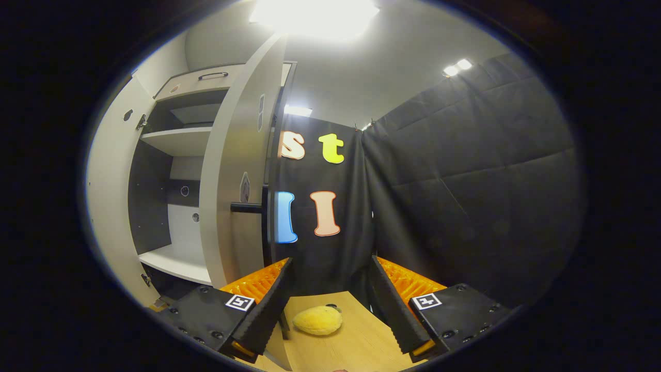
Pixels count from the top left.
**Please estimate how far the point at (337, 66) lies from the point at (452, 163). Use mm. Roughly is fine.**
1566 mm

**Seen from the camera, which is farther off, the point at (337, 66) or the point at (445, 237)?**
the point at (337, 66)

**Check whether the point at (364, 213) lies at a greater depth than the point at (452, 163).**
yes

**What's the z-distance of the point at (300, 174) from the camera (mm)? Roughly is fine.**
970 mm

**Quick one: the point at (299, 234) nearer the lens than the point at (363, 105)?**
yes

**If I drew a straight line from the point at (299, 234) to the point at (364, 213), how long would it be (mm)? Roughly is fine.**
442 mm

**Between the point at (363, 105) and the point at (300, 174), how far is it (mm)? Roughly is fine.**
1362 mm

